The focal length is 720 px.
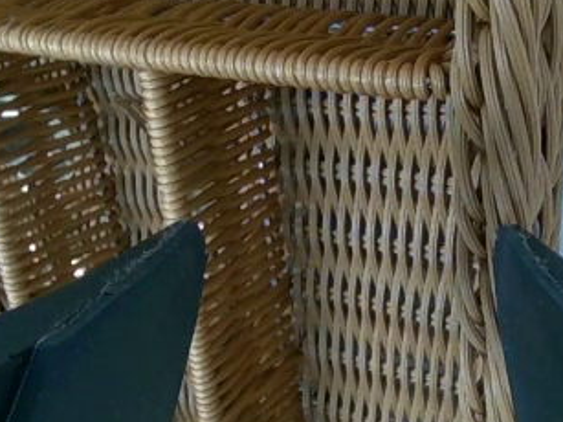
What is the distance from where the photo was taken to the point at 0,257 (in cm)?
27.0

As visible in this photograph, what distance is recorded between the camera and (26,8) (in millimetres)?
236

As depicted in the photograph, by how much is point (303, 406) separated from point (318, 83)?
0.17 meters

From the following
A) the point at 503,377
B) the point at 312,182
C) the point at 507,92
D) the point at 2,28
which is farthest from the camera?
the point at 312,182

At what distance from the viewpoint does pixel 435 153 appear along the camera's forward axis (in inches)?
8.38

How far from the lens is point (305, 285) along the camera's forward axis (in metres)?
0.27

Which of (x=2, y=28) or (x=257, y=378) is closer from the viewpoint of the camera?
(x=2, y=28)

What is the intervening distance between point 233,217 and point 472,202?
10.0cm

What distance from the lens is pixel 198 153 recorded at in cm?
21.5

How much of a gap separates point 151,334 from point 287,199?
137mm

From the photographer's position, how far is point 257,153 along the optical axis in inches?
9.39

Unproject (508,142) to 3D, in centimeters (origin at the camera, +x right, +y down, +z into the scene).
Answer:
(4.5, -1.4, 13.9)

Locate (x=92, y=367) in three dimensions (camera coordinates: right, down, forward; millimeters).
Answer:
(-24, 20, 97)

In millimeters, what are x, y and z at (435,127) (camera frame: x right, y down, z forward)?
(46, -25, 208)

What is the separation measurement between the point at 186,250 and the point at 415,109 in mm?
98

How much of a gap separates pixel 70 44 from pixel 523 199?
12.7cm

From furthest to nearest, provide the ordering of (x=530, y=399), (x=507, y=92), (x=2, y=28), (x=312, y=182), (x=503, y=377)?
(x=312, y=182), (x=2, y=28), (x=503, y=377), (x=507, y=92), (x=530, y=399)

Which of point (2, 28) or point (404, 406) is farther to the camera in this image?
point (404, 406)

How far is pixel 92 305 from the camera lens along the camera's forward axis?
0.334 ft

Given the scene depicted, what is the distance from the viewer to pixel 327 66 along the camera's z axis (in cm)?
15.6

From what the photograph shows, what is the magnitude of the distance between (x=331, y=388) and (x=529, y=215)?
0.15m

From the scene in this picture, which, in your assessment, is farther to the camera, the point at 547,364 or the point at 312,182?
the point at 312,182

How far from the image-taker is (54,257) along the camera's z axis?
28.8cm
